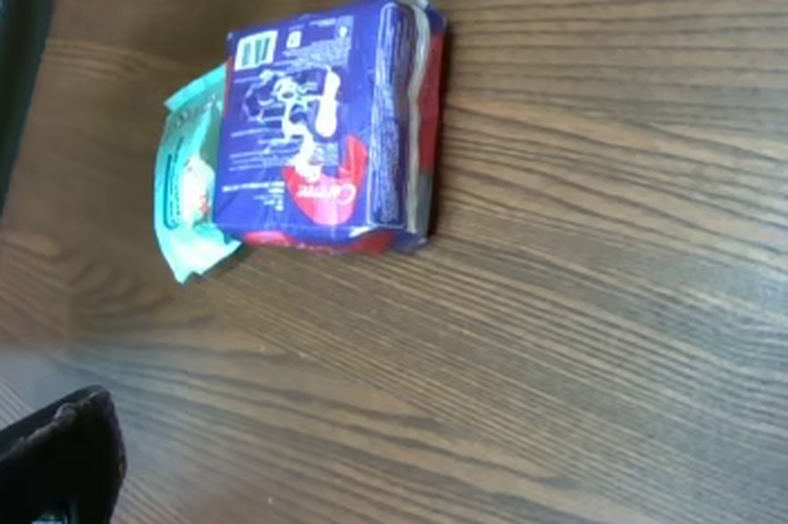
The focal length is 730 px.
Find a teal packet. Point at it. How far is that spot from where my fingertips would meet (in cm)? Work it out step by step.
Where the fingertips would meet: at (466, 428), depth ≈ 9.5 cm
Teal packet: at (193, 242), depth ≈ 45.0 cm
Ahead = object depth - fingertip depth = 45.0 - 9.5 = 35.5 cm
Right of the fingertips ≈ -17.0 cm
Down from the fingertips ≈ 1.5 cm
Distance = √(ahead² + right² + down²) = √(35.5² + (-17.0)² + 1.5²) = 39.4 cm
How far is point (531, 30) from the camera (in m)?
0.37
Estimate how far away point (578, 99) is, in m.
0.35
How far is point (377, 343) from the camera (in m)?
0.39
